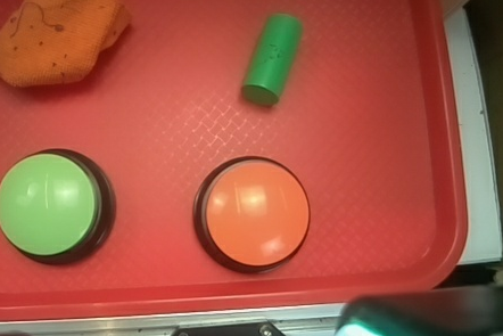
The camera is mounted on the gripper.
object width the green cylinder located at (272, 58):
3.0 cm
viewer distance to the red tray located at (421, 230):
29.4 cm
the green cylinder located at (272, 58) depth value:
27.6 cm
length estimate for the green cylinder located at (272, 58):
7.1 cm
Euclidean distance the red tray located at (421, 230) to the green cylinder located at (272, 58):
17.9 cm
